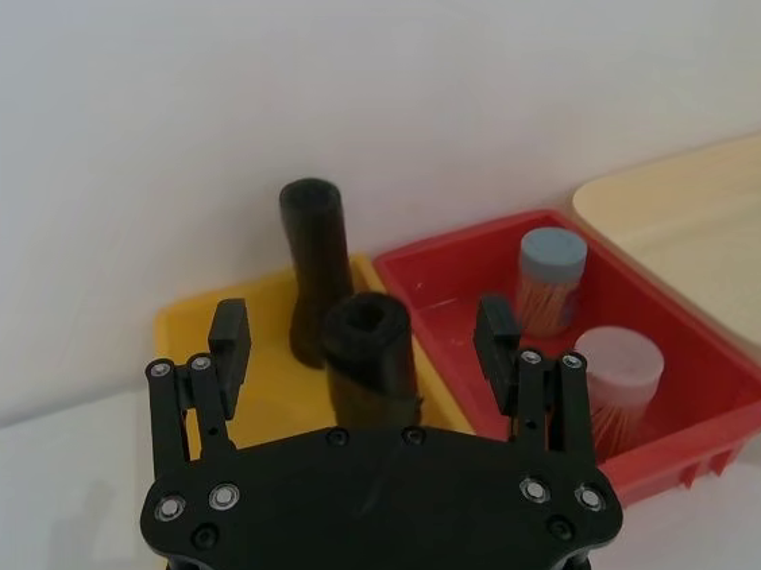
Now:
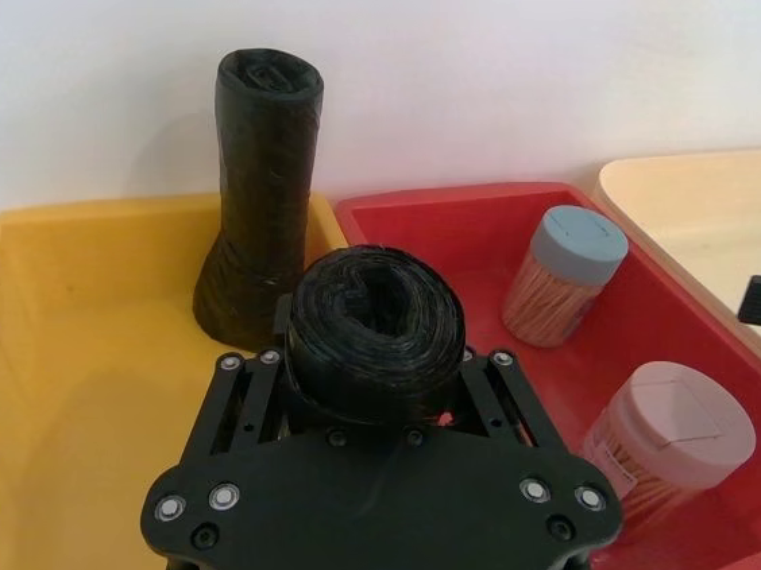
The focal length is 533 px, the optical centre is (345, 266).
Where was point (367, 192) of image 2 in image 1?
[395, 246]
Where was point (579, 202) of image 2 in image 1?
[555, 222]
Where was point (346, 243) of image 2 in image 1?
[381, 286]
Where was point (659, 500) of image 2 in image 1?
[612, 421]
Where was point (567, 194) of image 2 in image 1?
[547, 218]
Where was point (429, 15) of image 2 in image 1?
[406, 128]
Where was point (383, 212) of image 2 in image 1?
[408, 258]
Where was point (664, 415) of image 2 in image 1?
[595, 361]
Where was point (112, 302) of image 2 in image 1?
hidden
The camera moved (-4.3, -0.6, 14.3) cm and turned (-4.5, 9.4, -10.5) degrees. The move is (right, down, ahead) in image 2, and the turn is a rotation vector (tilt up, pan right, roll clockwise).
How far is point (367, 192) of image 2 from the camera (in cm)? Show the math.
Same point in image 1: (395, 246)
Lens distortion: small
Corrected for the turn = (395, 246) rotated by (4.5, -9.4, 10.5) degrees = (314, 206)
Disparity in x = 314 − 367 = -53 px
Pixels from centre = 314 − 345 = -31 px
Depth = (focal length × move right − pixels from centre × move ahead) / disparity = (533 × (-4.3) − (-31) × 14.3) / (-53) = (-2291.9 − (-443.3)) / (-53) = -1848.6 / (-53) = 34.9 cm
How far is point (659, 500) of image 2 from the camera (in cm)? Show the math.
Same point in image 1: (612, 421)
Lens distortion: small
Corrected for the turn = (612, 421) rotated by (4.5, -9.4, 10.5) degrees = (480, 403)
Disparity in x = 480 − 659 = -179 px
Pixels from centre = 480 − 345 = 135 px
Depth = (focal length × move right − pixels from centre × move ahead) / disparity = (533 × (-4.3) − 135 × 14.3) / (-179) = (-2291.9 − 1930.5) / (-179) = -4222.4 / (-179) = 23.6 cm
